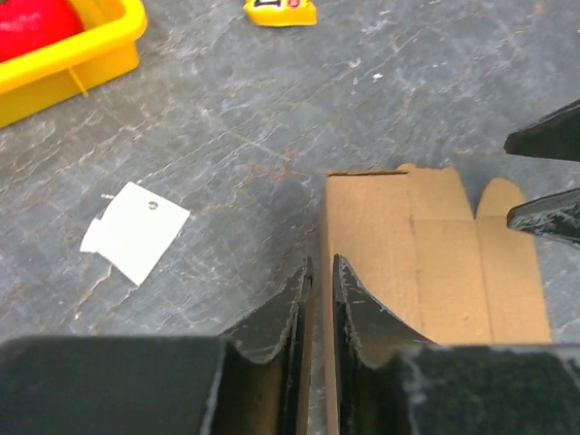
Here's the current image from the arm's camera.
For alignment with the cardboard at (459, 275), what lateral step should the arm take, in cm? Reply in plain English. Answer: The lateral move that lines the hand up with the cardboard at (459, 275) is 11.4 centimetres to the right.
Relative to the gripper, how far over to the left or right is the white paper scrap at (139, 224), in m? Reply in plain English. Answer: The arm's lateral step to align the jaws with the white paper scrap at (139, 224) is 0.135 metres to the left.
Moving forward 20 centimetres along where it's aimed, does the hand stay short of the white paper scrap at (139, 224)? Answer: Nope.
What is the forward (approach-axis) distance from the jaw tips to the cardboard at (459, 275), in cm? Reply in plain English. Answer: The gripper's remaining advance to be level with the cardboard at (459, 275) is 9.8 centimetres.
